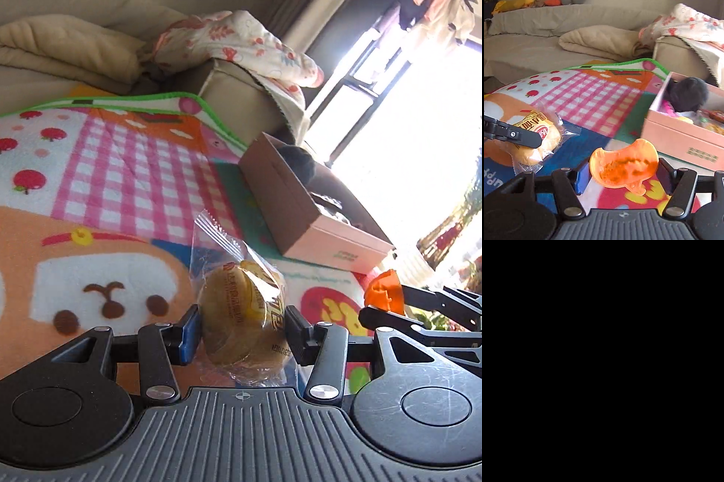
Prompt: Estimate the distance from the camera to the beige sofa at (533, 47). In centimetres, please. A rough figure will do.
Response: 95 cm.

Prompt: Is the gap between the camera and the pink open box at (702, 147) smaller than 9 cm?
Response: No.

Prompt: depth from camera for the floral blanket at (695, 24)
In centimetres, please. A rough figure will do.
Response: 46 cm.

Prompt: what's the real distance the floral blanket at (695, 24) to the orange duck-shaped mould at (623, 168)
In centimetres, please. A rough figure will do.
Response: 56 cm.

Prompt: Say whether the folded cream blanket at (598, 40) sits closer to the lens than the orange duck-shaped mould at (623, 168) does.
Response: No.

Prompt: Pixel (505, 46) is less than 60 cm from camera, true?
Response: No.

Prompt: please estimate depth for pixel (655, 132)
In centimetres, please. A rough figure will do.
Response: 24 cm.

